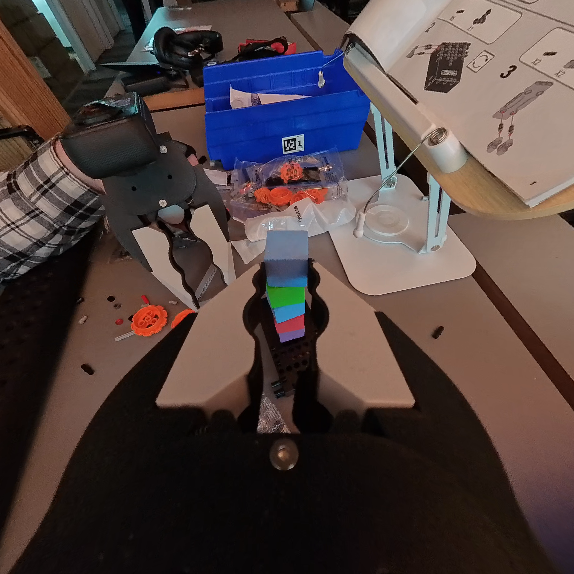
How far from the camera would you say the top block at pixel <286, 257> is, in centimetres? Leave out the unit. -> 13.7
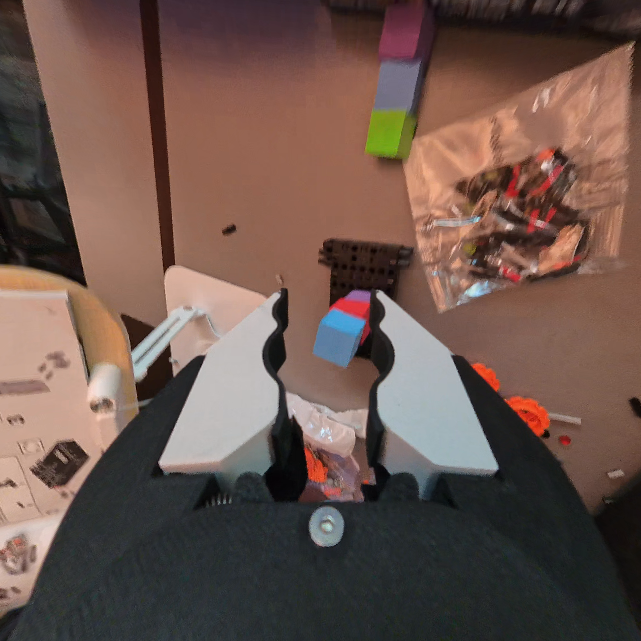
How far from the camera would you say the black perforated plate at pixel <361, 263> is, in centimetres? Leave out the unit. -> 24.3
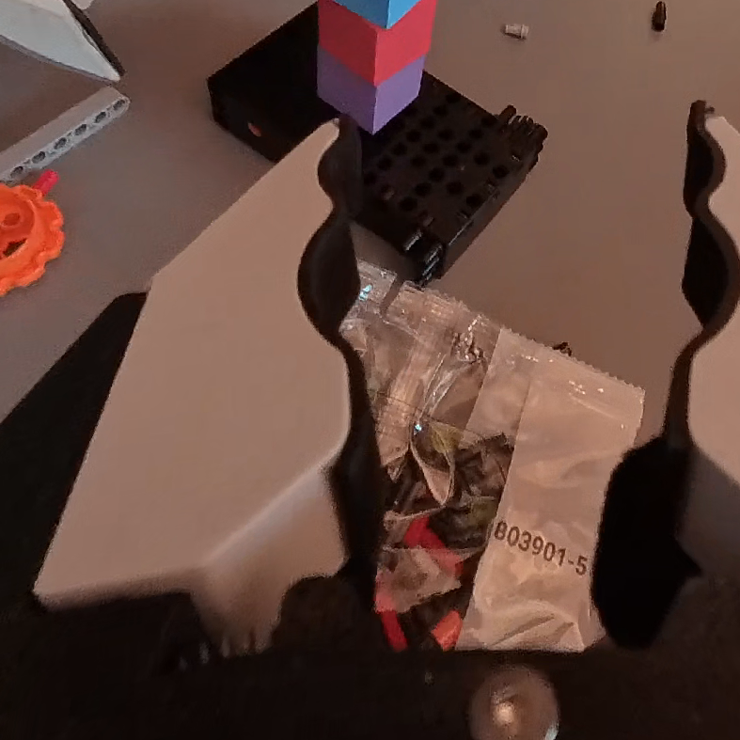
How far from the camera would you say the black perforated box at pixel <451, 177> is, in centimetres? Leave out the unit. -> 25.1
